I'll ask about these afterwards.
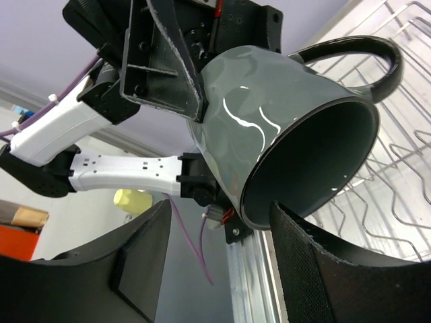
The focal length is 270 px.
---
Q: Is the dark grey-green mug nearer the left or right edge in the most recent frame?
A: right
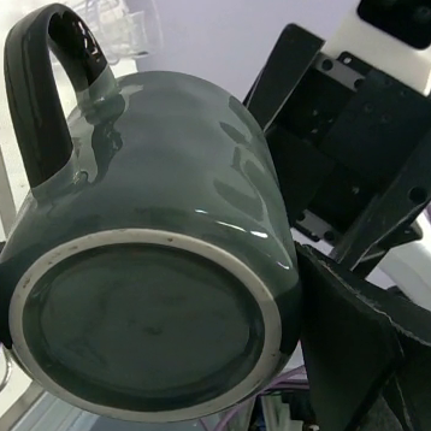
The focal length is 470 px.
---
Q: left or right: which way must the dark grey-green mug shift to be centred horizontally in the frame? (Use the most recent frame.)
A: right
